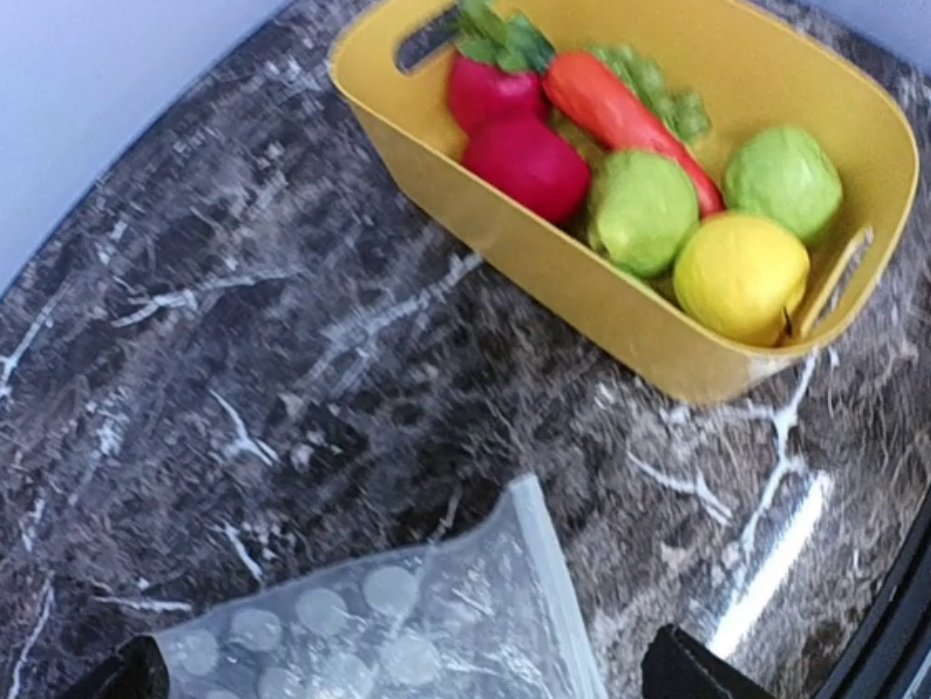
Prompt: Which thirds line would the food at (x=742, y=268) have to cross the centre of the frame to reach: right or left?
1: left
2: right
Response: 1

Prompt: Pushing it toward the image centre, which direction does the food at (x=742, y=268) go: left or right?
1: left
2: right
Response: 1

